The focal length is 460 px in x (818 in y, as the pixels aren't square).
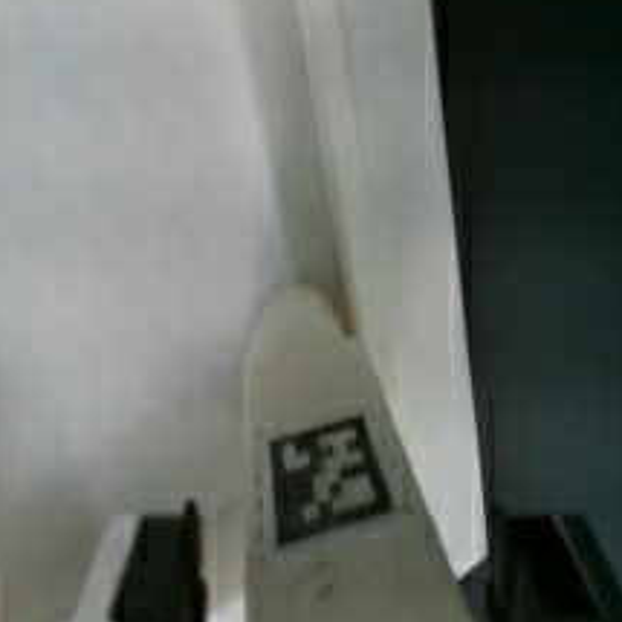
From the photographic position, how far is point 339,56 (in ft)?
0.337

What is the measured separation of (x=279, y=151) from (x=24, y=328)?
2.95 inches

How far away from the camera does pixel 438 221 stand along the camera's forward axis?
0.115 m

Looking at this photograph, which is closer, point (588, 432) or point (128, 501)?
point (128, 501)

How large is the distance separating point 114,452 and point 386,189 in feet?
0.298

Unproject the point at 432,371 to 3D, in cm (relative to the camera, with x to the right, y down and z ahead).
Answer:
(3.3, 0.9, 12.3)

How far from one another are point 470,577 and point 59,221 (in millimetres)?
153

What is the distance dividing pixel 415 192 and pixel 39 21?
0.316 ft

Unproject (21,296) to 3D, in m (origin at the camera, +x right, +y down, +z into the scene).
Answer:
(-0.078, -0.002, 0.125)

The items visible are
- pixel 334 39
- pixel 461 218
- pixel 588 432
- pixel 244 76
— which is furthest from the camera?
pixel 588 432

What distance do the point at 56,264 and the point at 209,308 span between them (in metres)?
0.041

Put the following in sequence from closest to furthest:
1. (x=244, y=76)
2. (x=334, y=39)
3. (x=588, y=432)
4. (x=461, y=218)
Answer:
(x=334, y=39) < (x=244, y=76) < (x=461, y=218) < (x=588, y=432)

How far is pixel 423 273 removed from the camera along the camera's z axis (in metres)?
0.117

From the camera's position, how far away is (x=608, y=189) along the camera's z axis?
155 millimetres

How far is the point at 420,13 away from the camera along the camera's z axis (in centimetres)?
10.4

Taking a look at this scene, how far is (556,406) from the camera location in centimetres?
16.8

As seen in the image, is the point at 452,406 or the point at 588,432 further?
the point at 588,432

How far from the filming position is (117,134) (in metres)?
0.121

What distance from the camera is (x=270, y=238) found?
0.133m

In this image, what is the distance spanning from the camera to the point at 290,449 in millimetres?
90

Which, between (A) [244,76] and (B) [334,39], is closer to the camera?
(B) [334,39]

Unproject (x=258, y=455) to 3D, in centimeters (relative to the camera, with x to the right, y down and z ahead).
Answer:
(-1.0, 1.6, 9.0)

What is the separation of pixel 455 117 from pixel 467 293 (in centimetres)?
3.4
